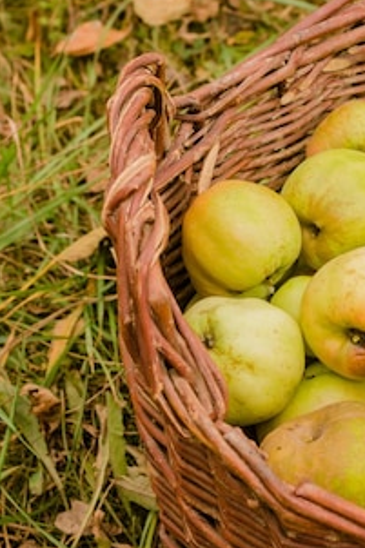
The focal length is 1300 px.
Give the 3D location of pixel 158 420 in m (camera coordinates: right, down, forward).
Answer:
(-0.03, 0.21, 1.89)

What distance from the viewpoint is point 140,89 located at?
79.5 inches

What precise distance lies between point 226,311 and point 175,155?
321 millimetres

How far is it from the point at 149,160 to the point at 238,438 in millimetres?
429

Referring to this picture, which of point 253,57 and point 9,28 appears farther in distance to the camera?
point 9,28

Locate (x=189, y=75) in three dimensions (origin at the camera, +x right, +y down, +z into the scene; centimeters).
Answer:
(2, -50, 327)

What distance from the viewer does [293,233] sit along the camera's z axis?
7.25 ft

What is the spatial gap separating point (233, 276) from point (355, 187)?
10.3 inches

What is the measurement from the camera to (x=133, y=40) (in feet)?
10.9

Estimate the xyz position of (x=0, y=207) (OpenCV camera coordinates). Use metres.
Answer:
(-0.41, -0.15, 2.96)

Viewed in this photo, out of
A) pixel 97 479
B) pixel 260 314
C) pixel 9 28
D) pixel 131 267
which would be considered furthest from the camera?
pixel 9 28

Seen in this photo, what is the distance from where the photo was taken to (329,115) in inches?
95.9

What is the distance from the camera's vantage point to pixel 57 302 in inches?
110

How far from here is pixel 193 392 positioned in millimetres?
1714

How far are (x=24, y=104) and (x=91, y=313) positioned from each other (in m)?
0.71

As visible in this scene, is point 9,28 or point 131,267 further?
point 9,28

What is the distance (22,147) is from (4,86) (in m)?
0.26

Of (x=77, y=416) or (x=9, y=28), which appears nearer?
(x=77, y=416)

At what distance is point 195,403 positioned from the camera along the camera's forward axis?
1.69 metres

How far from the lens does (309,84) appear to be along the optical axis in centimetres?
241

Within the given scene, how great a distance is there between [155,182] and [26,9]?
1.36 meters

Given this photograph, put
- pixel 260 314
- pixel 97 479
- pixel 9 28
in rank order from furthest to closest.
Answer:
pixel 9 28, pixel 97 479, pixel 260 314

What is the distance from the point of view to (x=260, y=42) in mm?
3331
